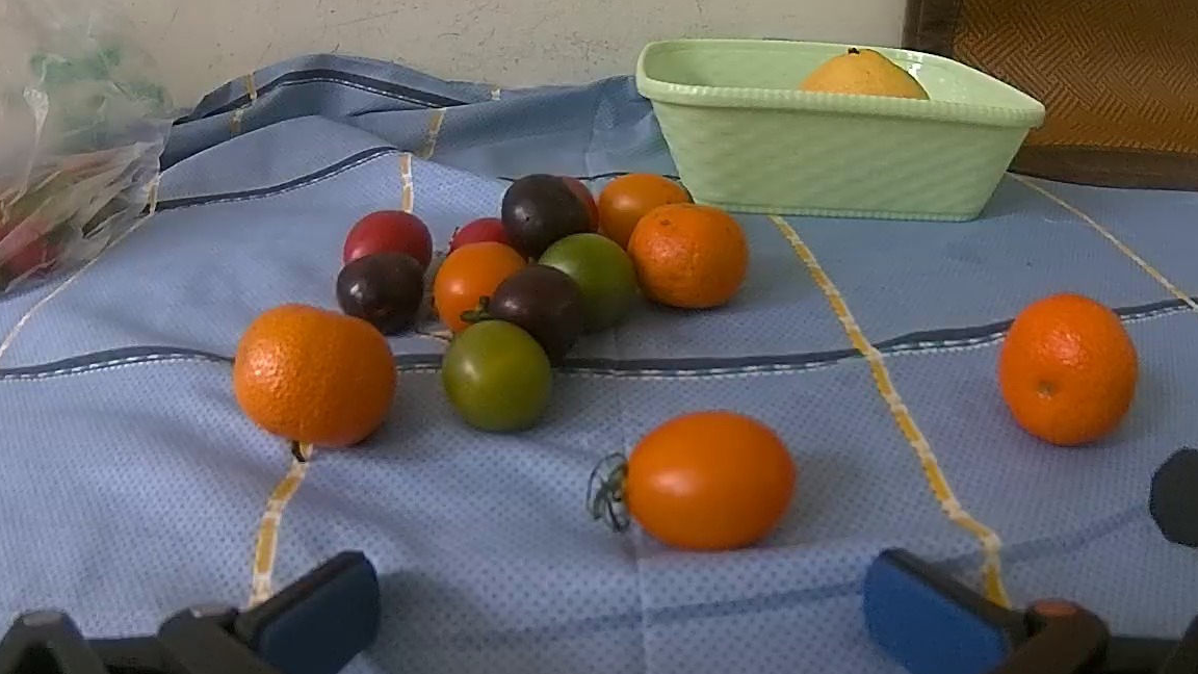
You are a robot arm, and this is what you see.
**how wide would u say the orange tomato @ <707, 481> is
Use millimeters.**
35 mm

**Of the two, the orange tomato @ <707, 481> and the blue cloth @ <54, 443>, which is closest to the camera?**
the orange tomato

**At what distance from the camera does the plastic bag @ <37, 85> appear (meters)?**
0.283 m

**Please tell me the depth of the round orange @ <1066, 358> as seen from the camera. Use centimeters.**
16.9 cm

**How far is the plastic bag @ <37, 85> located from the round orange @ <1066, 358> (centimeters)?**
44.4 cm

